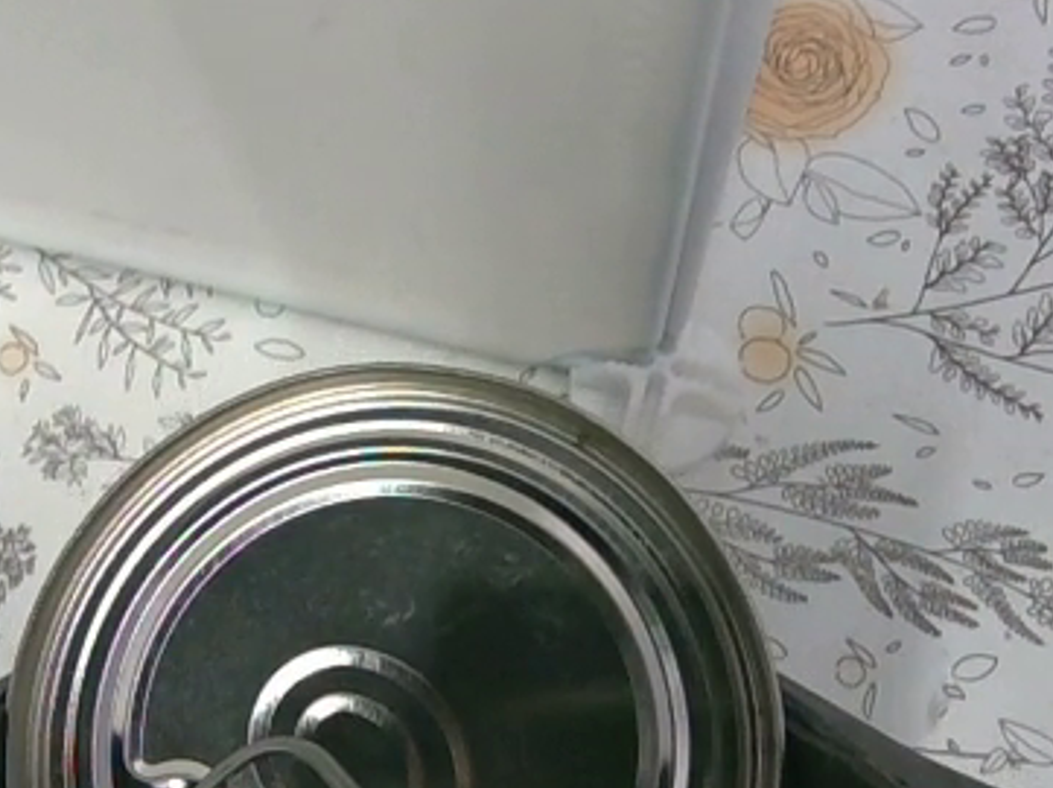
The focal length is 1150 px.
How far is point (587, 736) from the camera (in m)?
0.117
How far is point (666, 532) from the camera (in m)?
0.120
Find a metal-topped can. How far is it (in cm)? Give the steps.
Location: (398, 722)
Edge pixels: (10, 763), (777, 763)
Size in pixels = 777 − 10 = 767 px
Actual size ≈ 7.9 cm
Depth = focal length × actual size ÷ size in pixels = 1150 × 7.9 ÷ 767 = 11.8 cm
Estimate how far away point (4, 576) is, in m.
0.254
